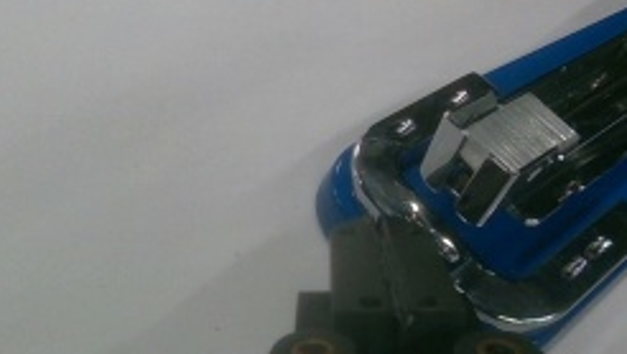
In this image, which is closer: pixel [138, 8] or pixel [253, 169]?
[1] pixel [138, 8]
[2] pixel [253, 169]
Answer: 2
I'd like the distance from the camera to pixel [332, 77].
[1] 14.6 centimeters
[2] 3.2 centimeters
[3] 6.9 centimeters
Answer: 1
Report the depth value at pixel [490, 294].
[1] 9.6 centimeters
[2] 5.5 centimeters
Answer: 1
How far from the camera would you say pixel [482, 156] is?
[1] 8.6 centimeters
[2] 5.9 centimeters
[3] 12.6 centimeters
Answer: 1
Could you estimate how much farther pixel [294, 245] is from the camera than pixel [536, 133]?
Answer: 2.2 centimeters
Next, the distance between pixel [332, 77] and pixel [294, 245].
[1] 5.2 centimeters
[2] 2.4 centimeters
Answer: 1
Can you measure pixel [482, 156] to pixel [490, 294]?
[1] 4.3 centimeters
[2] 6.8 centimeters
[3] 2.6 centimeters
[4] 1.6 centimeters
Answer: 3
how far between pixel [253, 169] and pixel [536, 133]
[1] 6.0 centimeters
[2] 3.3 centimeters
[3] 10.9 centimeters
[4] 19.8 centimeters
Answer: 1
